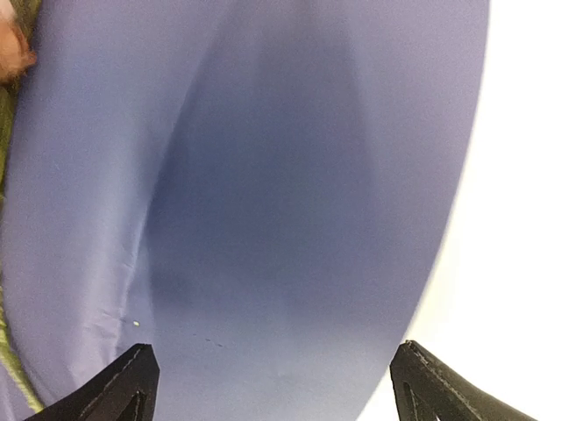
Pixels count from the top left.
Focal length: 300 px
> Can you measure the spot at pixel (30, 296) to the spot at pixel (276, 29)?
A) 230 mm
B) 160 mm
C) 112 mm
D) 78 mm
A
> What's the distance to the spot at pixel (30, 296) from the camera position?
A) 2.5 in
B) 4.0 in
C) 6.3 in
C
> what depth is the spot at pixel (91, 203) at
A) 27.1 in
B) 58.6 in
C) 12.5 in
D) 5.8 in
D
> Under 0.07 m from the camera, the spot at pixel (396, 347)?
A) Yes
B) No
B
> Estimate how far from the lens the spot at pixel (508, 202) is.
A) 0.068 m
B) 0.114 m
B
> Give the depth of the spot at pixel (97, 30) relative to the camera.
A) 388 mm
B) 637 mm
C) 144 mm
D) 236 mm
C
